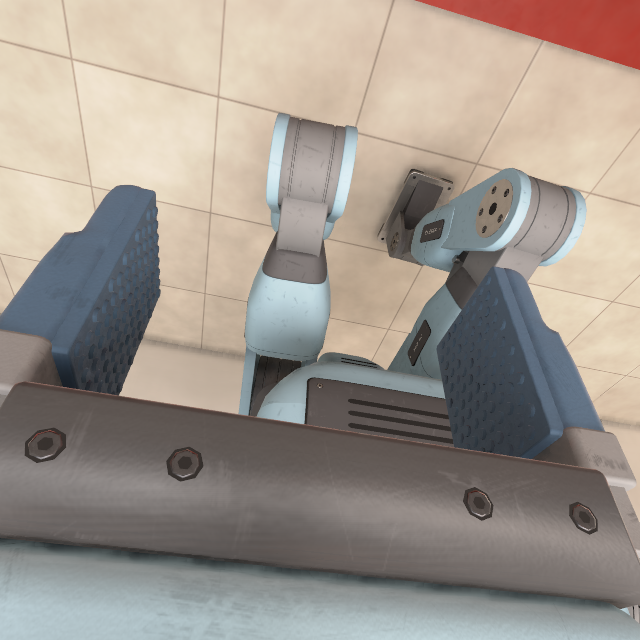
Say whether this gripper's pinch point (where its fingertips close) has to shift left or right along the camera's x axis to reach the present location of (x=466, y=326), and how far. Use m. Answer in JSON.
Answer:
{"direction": "right", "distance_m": 0.044}

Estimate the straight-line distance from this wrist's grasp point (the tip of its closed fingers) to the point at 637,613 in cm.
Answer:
52.2

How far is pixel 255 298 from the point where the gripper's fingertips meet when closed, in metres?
0.583

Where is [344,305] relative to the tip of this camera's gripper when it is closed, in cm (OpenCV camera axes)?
(8.3, -3.7, 135.8)

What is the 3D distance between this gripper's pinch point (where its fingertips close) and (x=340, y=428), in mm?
355

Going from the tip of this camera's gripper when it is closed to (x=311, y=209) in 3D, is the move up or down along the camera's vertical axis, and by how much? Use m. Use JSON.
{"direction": "up", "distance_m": 0.150}

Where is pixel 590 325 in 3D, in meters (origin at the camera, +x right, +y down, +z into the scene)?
(0.920, 0.019, 1.511)

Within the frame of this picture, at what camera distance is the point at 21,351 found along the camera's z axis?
0.233 ft

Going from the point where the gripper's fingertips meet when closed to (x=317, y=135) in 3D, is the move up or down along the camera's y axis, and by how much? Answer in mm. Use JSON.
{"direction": "up", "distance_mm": 241}

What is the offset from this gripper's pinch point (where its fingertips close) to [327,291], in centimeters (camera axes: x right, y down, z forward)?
(1.3, -3.5, 59.3)

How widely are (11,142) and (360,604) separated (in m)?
1.401

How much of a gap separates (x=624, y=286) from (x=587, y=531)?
159.8 centimetres

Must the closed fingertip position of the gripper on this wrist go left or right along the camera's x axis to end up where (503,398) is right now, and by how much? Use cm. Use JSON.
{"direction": "right", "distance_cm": 4.5}

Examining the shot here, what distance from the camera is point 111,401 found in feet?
0.209

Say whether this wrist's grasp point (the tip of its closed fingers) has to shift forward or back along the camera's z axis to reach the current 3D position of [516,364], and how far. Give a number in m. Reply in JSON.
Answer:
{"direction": "back", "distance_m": 0.027}

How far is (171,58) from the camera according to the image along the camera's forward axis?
0.960 meters

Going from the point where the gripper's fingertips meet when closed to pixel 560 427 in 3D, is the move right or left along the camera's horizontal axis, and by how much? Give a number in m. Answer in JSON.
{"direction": "right", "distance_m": 0.049}

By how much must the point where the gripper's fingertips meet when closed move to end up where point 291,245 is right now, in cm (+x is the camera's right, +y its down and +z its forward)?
(-4.3, -10.3, 55.2)

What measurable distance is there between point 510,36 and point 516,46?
0.082 ft

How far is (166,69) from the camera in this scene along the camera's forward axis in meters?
0.976
